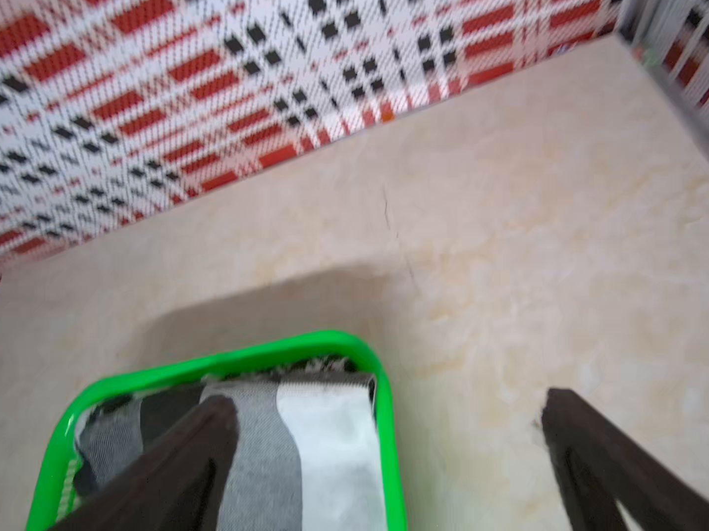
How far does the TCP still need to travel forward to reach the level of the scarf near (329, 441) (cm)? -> That'd be 11.7 centimeters.
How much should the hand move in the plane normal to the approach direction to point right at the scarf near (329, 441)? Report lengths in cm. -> The gripper should go 4.5 centimeters to the left and 18.6 centimeters down.
